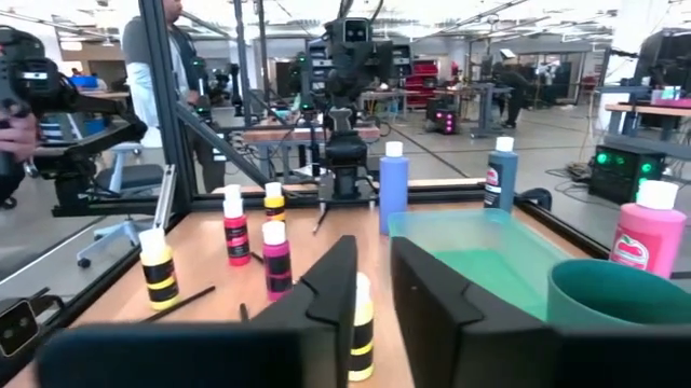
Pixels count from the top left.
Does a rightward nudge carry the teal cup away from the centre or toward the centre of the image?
away from the centre

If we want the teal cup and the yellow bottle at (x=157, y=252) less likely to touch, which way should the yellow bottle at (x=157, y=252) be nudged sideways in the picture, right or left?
left

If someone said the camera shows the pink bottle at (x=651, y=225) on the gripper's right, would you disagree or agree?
agree

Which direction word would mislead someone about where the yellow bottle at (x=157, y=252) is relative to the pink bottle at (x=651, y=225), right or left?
right

